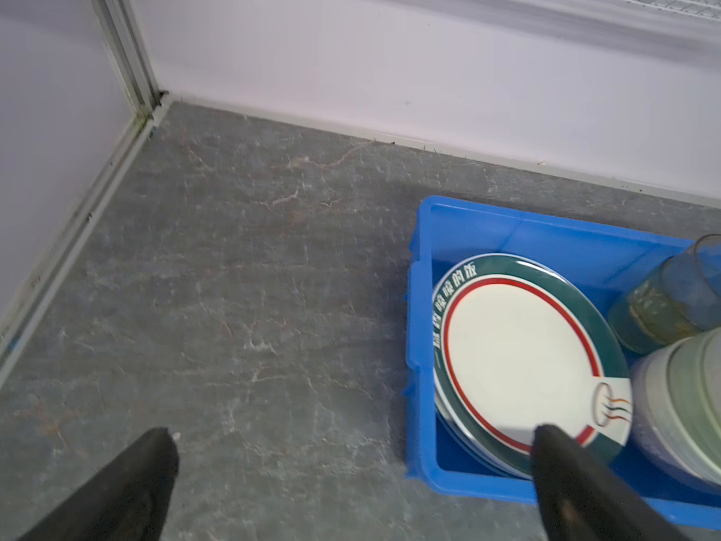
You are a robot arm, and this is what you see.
Let me know the depth of point (295, 416). Measure in centimeters. Number only.
=> 35.1
Let me know the depth of point (140, 37). Measure in centimeters. Number only.
=> 47.0
Let me know the depth of point (398, 516). Measure in centimeters. Number only.
=> 32.9
Let me know the depth of point (564, 10). Measure in centimeters. Number only.
=> 41.7
Let me know the depth of point (242, 40). Measure in centimeters. Number only.
=> 46.9
Let me know the depth of point (208, 466). Measure in centimeters. Number only.
=> 32.2
What depth does the camera see point (77, 92) at? Measure in centimeters. Number only.
=> 41.1
What's the as-the-crow-flies distance from point (208, 466) to point (295, 416)? Measure in centimeters. Number only.
=> 8.3
